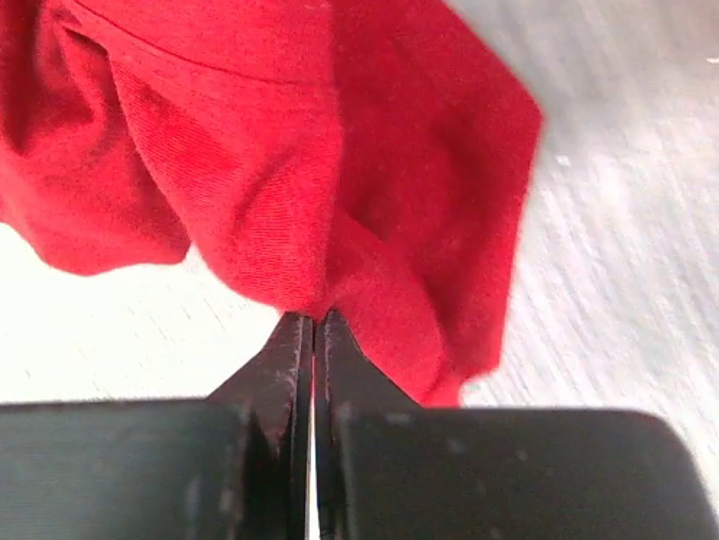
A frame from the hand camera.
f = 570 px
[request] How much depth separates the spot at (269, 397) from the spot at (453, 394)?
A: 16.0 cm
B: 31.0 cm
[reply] A: 16.0 cm
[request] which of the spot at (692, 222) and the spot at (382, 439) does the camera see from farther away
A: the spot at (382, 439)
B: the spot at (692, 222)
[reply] B: the spot at (692, 222)
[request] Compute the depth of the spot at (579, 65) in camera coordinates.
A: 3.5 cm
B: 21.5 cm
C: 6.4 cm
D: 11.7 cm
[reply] B: 21.5 cm
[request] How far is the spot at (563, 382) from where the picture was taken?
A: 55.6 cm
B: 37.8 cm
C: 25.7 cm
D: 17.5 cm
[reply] C: 25.7 cm
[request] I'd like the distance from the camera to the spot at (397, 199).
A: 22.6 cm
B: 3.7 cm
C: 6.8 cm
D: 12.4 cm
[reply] A: 22.6 cm
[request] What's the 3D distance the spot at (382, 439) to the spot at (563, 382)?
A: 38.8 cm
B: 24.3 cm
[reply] B: 24.3 cm
